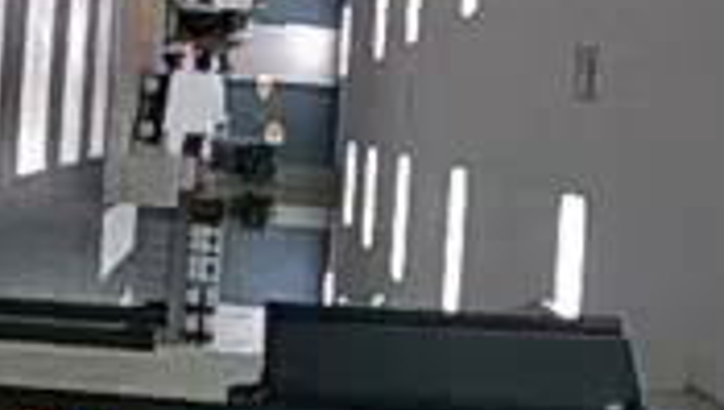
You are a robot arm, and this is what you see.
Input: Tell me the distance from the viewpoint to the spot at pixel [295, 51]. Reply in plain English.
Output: Close to 12.77 m.
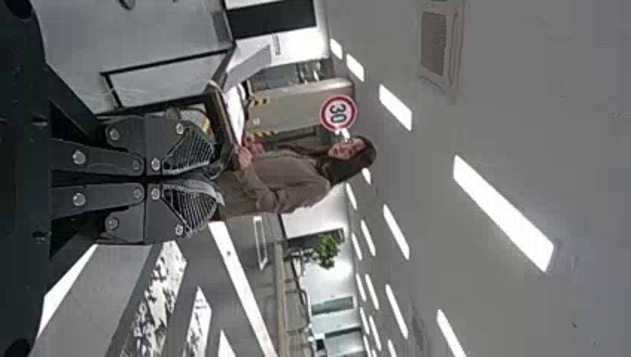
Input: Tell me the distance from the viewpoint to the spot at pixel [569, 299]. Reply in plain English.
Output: Close to 2.04 m.
